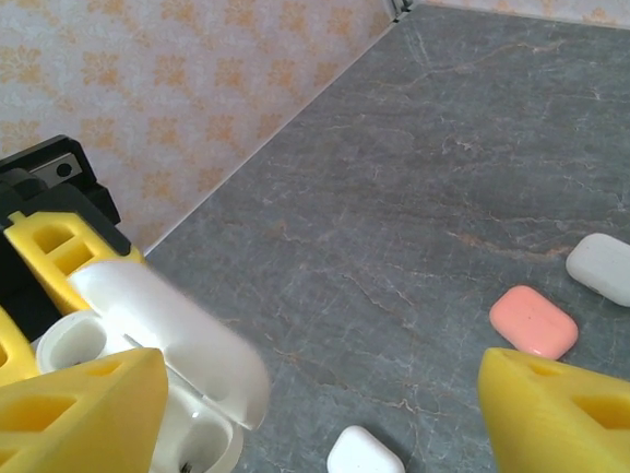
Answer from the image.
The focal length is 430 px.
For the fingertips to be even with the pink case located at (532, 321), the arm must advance 0.184 m.
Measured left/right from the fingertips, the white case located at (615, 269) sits 0.220 m right.
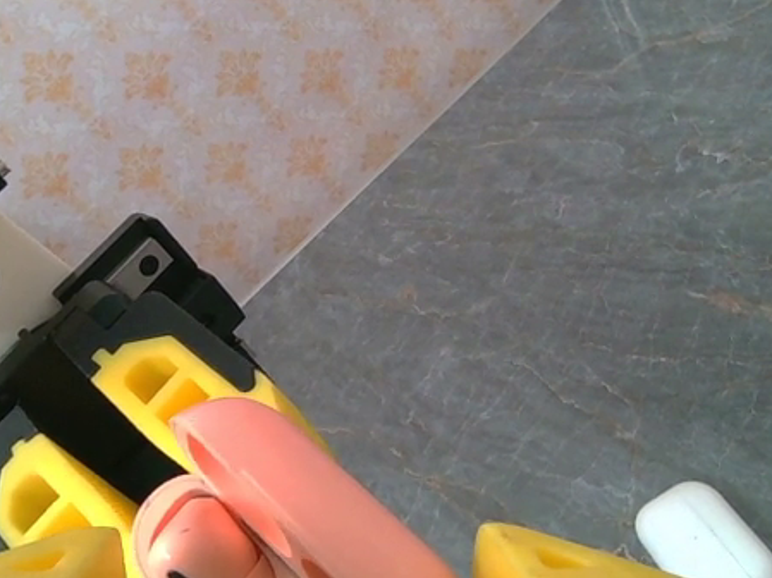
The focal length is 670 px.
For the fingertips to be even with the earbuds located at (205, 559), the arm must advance 0.008 m.
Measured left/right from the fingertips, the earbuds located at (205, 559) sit 0.014 m left.
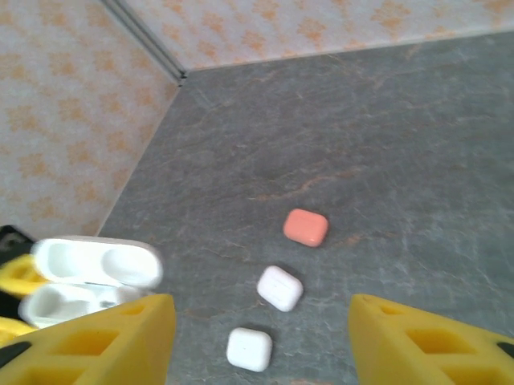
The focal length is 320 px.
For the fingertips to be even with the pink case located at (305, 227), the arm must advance 0.288 m.
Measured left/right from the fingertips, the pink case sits 0.060 m right.
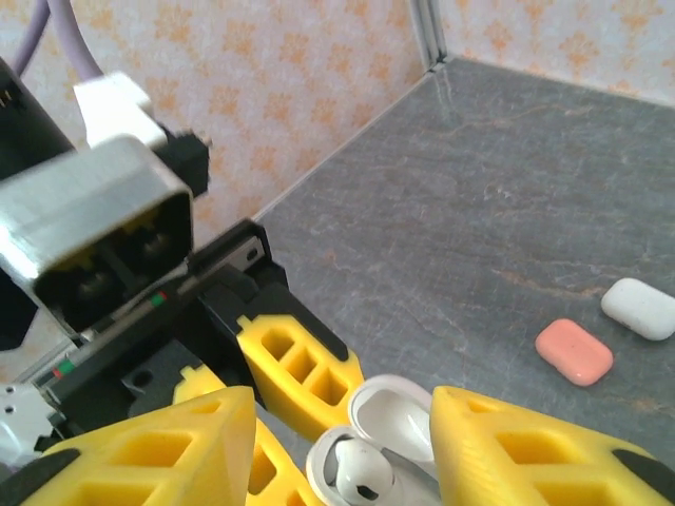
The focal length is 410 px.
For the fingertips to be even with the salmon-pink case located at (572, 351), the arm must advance 0.223 m.
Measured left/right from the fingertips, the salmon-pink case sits 0.208 m right.
